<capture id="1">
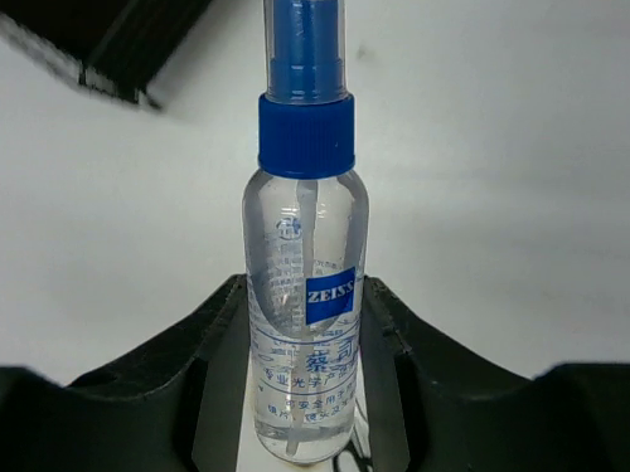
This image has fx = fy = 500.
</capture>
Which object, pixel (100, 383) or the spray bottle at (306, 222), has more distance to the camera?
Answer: The spray bottle at (306, 222).
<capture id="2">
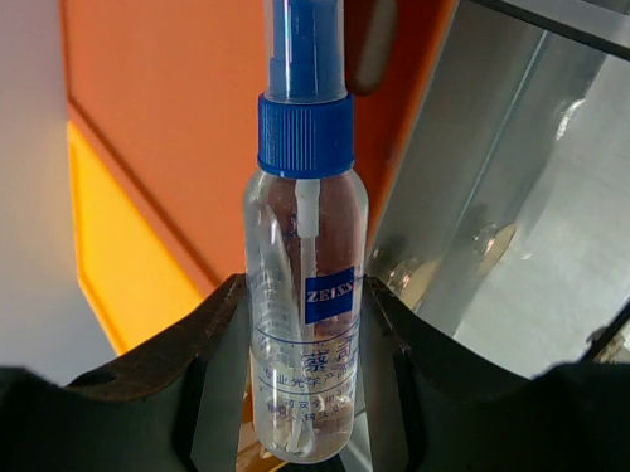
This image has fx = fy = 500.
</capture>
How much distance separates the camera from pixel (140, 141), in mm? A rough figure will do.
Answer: About 252 mm.
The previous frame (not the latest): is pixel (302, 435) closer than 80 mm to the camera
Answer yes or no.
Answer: No.
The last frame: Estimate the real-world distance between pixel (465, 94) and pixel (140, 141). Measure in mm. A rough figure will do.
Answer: About 160 mm.
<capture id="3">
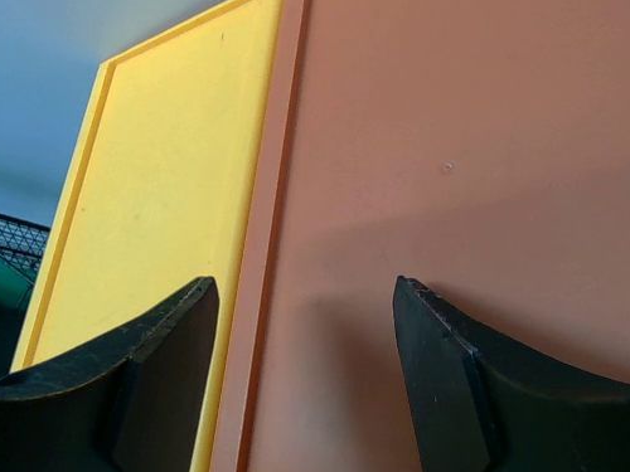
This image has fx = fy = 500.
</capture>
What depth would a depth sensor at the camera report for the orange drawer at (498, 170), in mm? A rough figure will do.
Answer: About 163 mm.
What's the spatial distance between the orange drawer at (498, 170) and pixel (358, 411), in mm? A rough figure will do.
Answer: About 92 mm.
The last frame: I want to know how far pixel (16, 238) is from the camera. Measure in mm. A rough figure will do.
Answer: About 544 mm.
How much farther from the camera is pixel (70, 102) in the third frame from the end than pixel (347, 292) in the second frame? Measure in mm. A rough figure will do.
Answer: 316 mm.
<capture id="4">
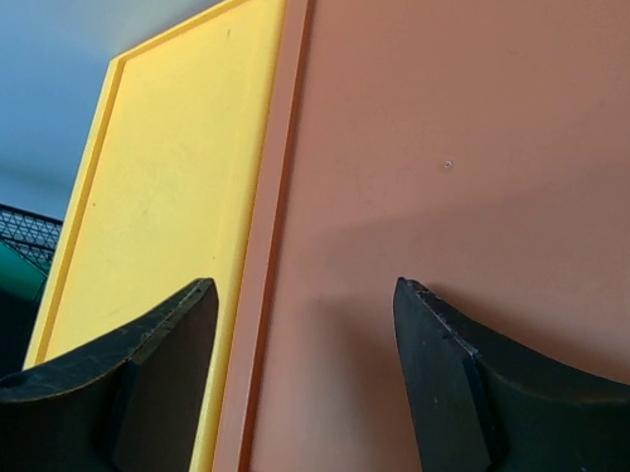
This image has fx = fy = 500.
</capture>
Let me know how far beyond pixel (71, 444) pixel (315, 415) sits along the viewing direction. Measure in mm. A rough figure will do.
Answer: About 115 mm.
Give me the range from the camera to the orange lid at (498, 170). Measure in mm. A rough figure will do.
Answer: About 162 mm.
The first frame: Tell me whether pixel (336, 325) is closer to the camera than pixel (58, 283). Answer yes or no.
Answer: Yes.
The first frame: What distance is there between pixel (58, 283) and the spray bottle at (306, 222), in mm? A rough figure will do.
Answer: About 422 mm.
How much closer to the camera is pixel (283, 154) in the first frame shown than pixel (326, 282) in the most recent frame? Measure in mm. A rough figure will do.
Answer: 74 mm.
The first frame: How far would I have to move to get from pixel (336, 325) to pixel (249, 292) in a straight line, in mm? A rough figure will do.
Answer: About 25 mm.
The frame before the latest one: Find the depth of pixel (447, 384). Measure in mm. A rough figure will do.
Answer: About 96 mm.
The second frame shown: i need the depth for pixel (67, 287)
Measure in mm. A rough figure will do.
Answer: About 423 mm.
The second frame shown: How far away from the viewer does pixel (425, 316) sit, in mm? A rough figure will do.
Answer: About 354 mm.
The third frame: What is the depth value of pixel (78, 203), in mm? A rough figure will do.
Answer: About 300 mm.
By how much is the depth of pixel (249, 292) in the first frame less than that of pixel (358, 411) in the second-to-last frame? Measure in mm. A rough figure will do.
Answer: 27 mm.
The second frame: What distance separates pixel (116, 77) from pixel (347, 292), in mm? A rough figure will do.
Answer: About 192 mm.
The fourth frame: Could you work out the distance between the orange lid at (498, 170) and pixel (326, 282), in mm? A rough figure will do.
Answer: About 73 mm.
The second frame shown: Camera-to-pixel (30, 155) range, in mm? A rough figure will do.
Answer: About 334 mm.
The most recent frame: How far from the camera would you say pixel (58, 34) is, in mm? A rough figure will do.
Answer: About 310 mm.
